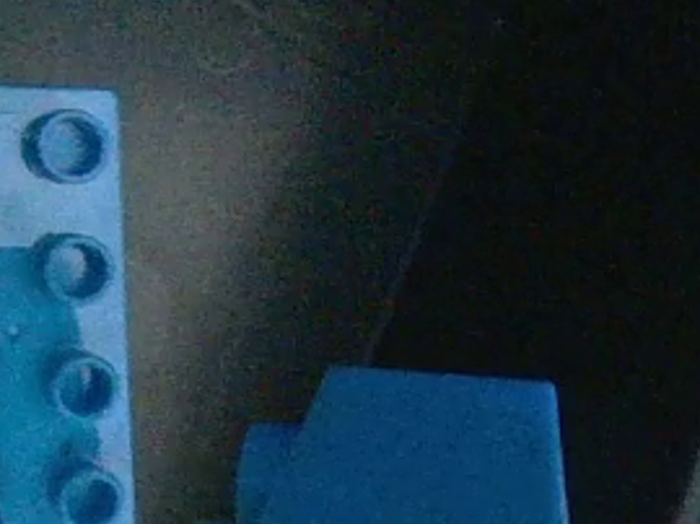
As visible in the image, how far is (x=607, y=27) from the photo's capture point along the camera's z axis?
16.7 centimetres

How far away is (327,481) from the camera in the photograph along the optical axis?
0.226 feet

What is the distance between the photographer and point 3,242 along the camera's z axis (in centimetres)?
13.4

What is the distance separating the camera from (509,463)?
7.3 centimetres

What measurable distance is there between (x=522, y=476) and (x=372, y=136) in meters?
0.118

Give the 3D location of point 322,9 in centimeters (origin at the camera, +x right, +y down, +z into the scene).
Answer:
(-0.5, -4.2, 17.6)

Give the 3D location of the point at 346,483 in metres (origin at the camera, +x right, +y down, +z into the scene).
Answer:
(0.000, 0.015, 0.069)

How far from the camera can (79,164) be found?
13.9 cm

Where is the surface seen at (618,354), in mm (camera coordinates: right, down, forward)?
(38, 13, 142)

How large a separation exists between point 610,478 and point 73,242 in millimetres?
79

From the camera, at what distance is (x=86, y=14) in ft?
0.514

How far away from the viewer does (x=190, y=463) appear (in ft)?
0.558

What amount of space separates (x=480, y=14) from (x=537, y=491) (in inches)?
5.40

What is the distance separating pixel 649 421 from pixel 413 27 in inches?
3.39

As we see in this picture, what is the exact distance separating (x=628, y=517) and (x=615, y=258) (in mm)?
40

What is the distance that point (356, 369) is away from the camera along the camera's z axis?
0.284 feet

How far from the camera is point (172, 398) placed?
0.168 metres
